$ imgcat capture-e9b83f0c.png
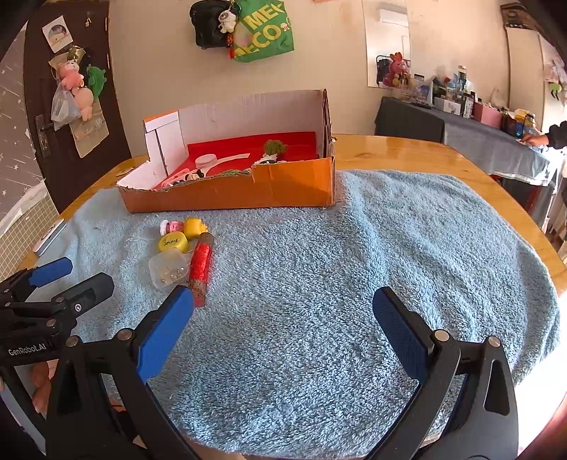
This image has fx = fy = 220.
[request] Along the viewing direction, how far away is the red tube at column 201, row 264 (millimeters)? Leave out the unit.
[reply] 161
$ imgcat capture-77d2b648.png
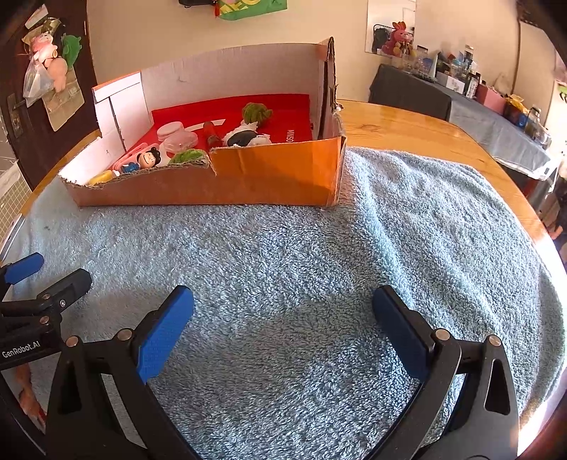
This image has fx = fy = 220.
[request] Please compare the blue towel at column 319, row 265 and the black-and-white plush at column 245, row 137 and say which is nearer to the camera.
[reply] blue towel
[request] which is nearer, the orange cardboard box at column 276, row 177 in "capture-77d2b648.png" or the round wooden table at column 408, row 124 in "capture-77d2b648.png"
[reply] orange cardboard box
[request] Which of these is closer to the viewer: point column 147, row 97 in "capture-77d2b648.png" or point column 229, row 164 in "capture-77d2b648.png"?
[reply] point column 229, row 164 in "capture-77d2b648.png"
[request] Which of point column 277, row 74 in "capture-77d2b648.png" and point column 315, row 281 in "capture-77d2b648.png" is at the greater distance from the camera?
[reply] point column 277, row 74 in "capture-77d2b648.png"
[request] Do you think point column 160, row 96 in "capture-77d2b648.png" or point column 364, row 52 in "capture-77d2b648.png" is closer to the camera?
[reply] point column 160, row 96 in "capture-77d2b648.png"
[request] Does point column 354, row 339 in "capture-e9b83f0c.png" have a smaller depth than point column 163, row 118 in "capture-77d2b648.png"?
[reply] yes
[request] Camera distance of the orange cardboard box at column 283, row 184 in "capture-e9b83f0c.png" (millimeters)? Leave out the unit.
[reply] 202
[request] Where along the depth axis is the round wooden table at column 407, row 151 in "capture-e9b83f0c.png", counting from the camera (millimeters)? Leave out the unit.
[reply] 369
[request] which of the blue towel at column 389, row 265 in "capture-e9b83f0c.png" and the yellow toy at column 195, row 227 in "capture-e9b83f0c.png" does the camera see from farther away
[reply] yellow toy
